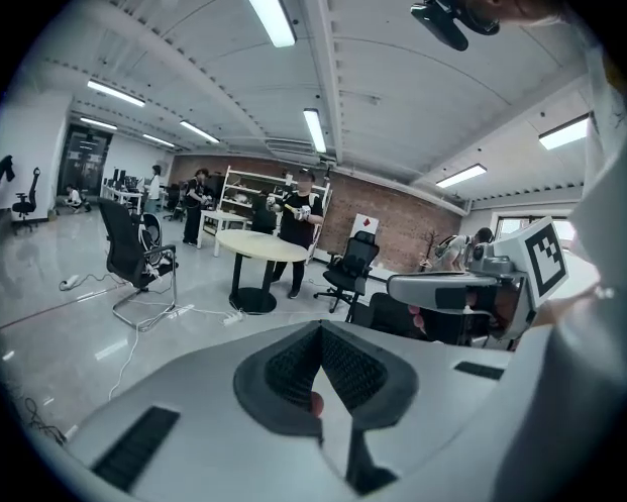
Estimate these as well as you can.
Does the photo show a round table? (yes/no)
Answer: Yes
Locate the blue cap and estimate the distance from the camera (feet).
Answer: No blue cap in this image
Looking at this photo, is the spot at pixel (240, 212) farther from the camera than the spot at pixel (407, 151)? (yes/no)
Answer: Yes
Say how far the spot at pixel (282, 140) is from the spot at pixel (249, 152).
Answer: Approximately 5.6 feet
